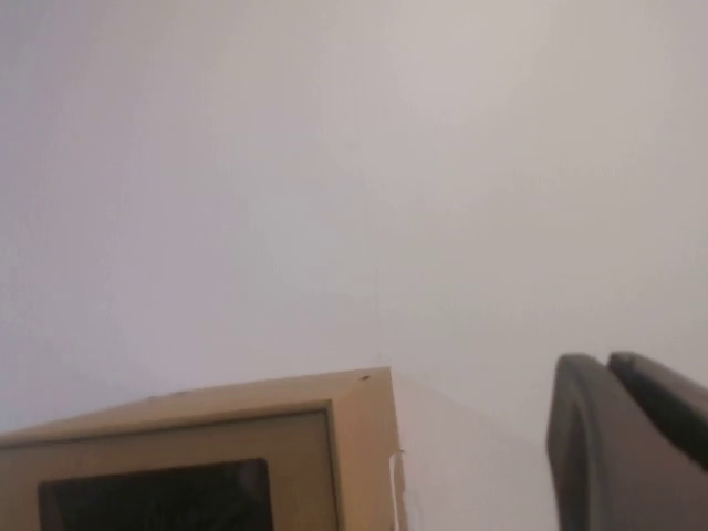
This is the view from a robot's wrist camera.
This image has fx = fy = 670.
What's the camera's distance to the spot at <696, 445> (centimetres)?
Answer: 9.0 cm
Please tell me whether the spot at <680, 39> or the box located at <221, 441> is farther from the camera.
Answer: the spot at <680, 39>
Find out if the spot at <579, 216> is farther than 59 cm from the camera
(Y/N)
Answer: Y
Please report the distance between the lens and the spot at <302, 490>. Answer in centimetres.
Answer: 48.8 cm
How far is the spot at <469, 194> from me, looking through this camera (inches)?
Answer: 30.6 in
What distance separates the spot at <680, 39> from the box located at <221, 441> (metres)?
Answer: 0.653 m
